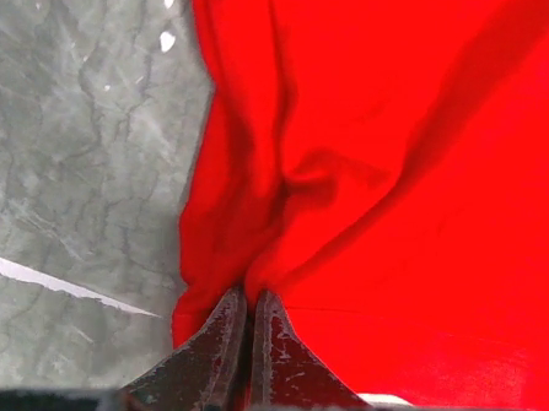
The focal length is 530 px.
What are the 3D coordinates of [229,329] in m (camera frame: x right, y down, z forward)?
(-0.009, 0.025, 0.107)

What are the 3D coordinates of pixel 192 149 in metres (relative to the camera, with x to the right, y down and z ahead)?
(-0.023, -0.015, 0.147)

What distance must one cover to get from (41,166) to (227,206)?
50mm

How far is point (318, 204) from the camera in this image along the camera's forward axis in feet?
0.510

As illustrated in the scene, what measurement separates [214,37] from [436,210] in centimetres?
9.0

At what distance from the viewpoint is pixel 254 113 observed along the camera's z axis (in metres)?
0.146

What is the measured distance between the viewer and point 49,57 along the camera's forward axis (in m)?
0.129

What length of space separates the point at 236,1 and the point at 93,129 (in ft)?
0.162

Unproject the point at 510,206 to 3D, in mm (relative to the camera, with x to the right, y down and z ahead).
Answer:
(84, 1, 187)

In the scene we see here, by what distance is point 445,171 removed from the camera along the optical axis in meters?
0.172

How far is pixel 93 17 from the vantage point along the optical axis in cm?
13.2

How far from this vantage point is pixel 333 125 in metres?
0.159

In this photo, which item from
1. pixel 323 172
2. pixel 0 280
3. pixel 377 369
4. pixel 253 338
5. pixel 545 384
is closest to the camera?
pixel 253 338

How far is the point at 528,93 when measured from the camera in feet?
0.585

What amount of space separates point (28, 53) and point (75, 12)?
0.015 m

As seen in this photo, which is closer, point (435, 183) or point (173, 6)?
point (173, 6)

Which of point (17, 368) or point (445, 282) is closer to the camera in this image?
point (17, 368)

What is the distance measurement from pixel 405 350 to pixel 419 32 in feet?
0.345

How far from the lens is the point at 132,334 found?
0.491 ft

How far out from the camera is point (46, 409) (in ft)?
0.109

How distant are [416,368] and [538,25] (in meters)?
0.123

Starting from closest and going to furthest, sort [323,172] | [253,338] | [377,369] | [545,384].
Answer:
[253,338], [323,172], [377,369], [545,384]
